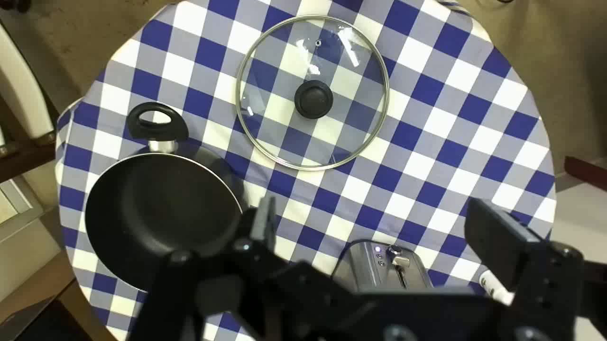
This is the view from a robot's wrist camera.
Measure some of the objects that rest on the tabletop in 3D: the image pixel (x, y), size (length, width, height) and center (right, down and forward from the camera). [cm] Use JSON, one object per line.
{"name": "glass pot lid", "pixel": [312, 93], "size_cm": [24.3, 24.1, 2.9], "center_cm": [1.3, -11.6, 56.0]}

